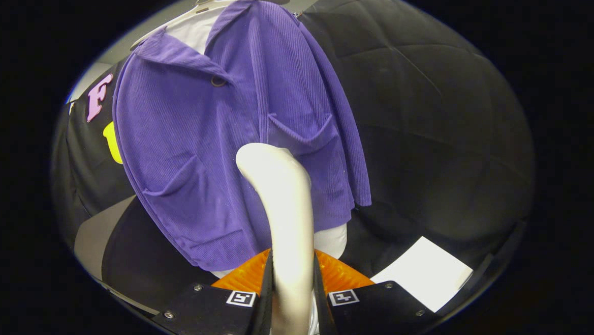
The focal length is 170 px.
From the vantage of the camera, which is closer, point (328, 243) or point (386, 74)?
point (328, 243)

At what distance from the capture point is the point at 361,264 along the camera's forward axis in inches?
33.32

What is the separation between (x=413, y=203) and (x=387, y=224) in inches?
8.58

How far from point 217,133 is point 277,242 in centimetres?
16.5

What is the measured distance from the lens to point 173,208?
197 millimetres

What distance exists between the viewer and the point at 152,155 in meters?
0.172

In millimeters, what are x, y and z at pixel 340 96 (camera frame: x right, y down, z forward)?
(65, -120, 221)

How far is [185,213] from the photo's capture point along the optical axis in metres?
0.207

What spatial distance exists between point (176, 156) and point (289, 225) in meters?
0.188

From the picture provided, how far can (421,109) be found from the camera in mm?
401

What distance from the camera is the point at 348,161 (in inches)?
10.64

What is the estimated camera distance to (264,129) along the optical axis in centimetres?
19.2

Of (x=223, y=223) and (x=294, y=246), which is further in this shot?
(x=223, y=223)

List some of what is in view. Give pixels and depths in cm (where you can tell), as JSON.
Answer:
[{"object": "grey strip", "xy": [95, 236]}, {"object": "purple ribbed shirt", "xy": [205, 142], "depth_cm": 19.3}, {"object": "white sheet", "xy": [426, 277]}, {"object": "white garment steamer", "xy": [287, 208], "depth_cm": 11.4}]

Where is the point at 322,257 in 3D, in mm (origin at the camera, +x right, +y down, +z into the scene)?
(21, 81, 113)

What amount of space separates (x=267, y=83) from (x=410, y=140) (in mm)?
537

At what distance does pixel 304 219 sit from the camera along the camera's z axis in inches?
4.52

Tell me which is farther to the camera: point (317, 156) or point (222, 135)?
point (317, 156)
